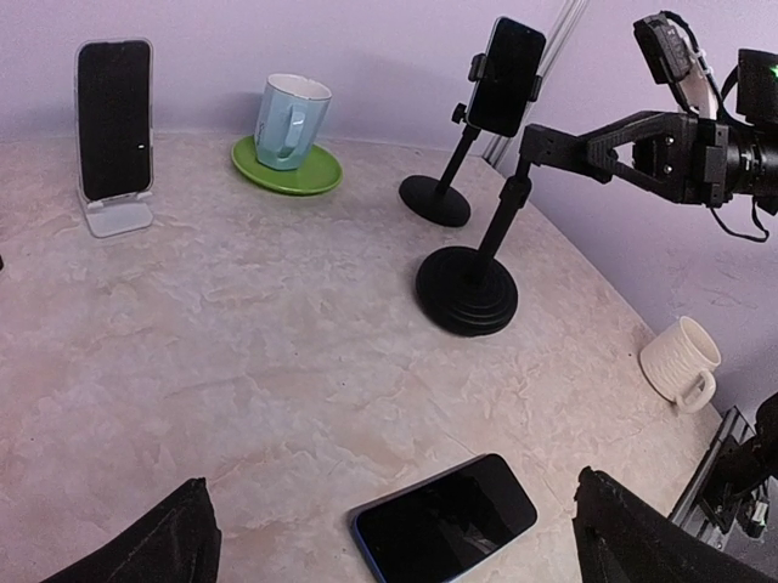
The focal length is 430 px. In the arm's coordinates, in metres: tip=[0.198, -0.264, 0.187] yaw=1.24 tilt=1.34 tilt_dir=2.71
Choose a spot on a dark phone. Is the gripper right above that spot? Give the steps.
Dark phone: at (114, 69)
Spot straight below the gripper: below the picture
Error right in the picture ~ -0.246 m
Error up in the picture ~ 0.310 m
Picture right, in the arm's axes = (cos(yaw), sin(yaw)) = (cos(1.24), sin(1.24)) = (0.325, 0.946)
Picture up, in the arm's axes = (-sin(yaw), cos(yaw)) = (-0.946, 0.325)
Move = error right * picture right + error up * picture up = -0.246 * (0.325, 0.946) + 0.310 * (-0.946, 0.325) = (-0.373, -0.132) m
Target = tip + move = (0.198, -0.264) + (-0.373, -0.132) = (-0.175, -0.396) m
Length of the move = sqrt((-0.373)**2 + (-0.132)**2) = 0.396 m
Lined up (within 0.02 m)? 0.396 >= 0.02, so no
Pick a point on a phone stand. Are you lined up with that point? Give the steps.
Phone stand: at (117, 215)
Spot straight below the gripper: below the picture
Error right in the picture ~ -0.220 m
Error up in the picture ~ 0.288 m
Picture right, in the arm's axes = (cos(yaw), sin(yaw)) = (cos(1.24), sin(1.24)) = (0.325, 0.946)
Picture up, in the arm's axes = (-sin(yaw), cos(yaw)) = (-0.946, 0.325)
Move = error right * picture right + error up * picture up = -0.220 * (0.325, 0.946) + 0.288 * (-0.946, 0.325) = (-0.344, -0.115) m
Target = tip + move = (0.198, -0.264) + (-0.344, -0.115) = (-0.146, -0.379) m
Length of the move = sqrt((-0.344)**2 + (-0.115)**2) = 0.363 m
Lined up (within 0.02 m)? 0.363 >= 0.02, so no
